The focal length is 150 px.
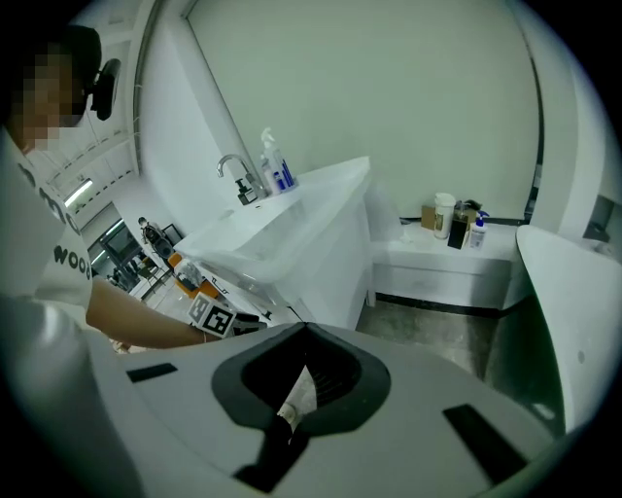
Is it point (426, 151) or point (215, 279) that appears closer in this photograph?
point (426, 151)

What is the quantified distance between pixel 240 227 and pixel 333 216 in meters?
0.738

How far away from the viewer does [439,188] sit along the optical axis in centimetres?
48.7

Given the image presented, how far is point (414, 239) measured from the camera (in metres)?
0.583

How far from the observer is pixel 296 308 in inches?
10.32

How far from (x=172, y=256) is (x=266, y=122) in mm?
2497

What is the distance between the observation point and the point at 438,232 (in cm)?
51.3

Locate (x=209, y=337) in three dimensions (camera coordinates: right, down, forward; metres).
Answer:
(-0.210, 0.181, 0.247)

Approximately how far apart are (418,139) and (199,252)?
84.5 cm

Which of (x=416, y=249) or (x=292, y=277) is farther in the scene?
(x=416, y=249)

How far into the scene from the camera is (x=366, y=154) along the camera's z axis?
0.558 m

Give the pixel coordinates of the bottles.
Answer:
[457,223]

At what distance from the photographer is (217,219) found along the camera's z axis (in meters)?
0.806

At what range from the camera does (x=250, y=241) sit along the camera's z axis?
1.098 ft

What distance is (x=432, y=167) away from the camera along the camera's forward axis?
1.487 ft

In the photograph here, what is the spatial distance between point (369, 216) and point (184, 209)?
2.327 m

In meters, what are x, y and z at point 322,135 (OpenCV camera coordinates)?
(0.060, -0.540, 0.582)

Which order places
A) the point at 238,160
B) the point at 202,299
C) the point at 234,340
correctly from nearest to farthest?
the point at 234,340, the point at 202,299, the point at 238,160
